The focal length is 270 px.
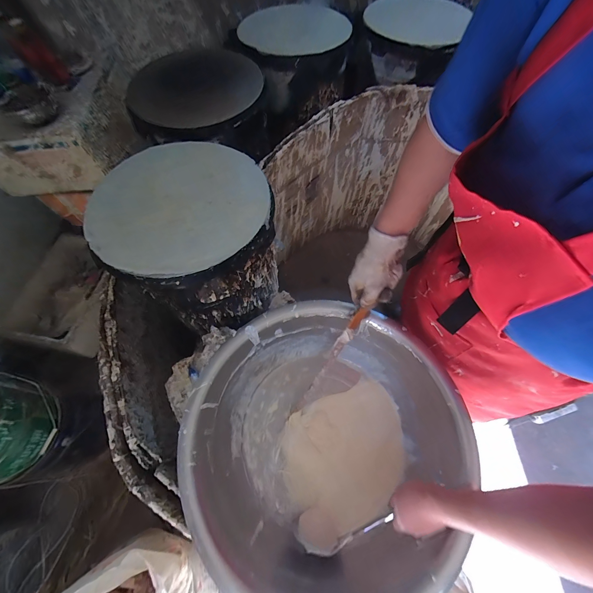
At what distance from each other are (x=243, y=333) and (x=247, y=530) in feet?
1.290

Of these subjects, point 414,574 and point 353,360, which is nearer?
point 414,574

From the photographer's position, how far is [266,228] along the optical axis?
22.90 inches

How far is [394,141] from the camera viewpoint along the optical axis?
1.105 metres

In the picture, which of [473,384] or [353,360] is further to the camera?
[353,360]

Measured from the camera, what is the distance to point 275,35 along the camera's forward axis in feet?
3.113

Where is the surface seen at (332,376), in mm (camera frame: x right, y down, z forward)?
(88, 194, 660)

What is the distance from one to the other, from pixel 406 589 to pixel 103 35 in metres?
1.899

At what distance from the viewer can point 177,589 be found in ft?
2.156

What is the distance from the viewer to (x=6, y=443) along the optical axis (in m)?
0.738

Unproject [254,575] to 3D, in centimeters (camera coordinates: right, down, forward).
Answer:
(-6.4, 42.3, 41.3)

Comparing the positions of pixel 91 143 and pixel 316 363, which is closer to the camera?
pixel 316 363

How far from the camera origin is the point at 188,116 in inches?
31.11

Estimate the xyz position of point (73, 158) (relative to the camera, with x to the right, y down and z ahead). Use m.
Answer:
(-0.643, -0.399, 0.783)

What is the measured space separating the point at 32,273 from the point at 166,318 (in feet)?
2.121

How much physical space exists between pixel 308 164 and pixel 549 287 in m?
0.955

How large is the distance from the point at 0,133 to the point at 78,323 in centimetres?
70.3

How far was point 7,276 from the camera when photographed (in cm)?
110.8

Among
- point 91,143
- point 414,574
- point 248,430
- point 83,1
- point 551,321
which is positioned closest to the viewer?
point 551,321

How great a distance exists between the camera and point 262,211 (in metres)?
0.593

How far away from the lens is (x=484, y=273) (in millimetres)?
267

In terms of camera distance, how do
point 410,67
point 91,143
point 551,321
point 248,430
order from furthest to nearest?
point 410,67 → point 91,143 → point 248,430 → point 551,321

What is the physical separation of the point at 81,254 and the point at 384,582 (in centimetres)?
158.8
